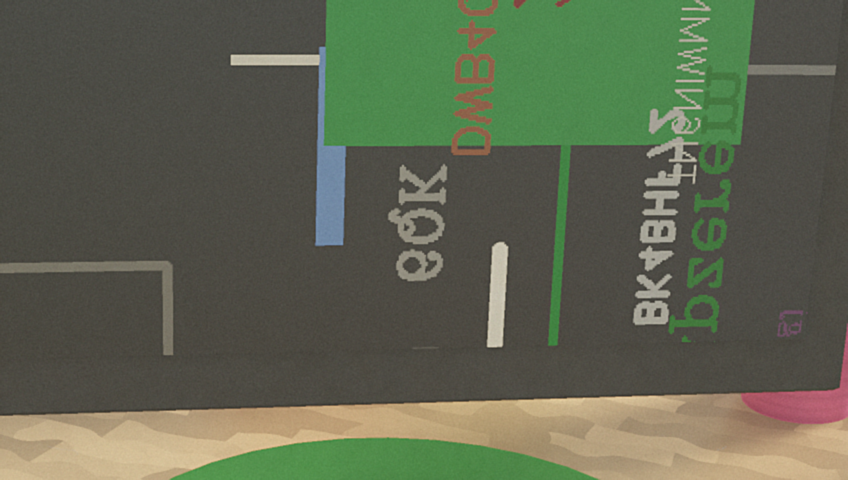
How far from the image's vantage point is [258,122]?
29.9 centimetres

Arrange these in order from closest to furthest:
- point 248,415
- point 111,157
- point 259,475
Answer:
point 111,157 → point 259,475 → point 248,415

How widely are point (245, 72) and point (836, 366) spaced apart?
133 mm

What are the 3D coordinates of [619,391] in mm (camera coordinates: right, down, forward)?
(39, 30, 328)

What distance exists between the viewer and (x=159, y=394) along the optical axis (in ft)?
1.02

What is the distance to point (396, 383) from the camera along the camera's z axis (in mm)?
319

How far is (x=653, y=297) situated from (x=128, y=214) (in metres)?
0.10

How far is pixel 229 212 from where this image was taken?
0.30 metres

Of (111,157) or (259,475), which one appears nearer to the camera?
(111,157)

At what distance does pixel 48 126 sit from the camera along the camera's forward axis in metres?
0.29

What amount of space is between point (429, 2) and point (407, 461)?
0.31m

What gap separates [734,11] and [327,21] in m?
0.08

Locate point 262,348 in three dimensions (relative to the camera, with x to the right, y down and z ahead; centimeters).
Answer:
(-3.0, 2.0, 31.2)

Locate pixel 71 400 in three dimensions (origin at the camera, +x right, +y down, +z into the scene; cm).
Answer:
(-6.6, 3.0, 31.0)

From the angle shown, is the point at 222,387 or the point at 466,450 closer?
the point at 222,387

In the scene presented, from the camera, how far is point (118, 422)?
0.64m

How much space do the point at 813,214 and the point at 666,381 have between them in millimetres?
44

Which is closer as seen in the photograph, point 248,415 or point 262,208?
point 262,208

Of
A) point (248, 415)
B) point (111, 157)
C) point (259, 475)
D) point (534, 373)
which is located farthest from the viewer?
point (248, 415)

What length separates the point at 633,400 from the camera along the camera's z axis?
684mm

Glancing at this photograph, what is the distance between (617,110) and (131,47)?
0.295ft

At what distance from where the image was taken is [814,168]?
0.32 m

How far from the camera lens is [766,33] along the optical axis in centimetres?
30.9
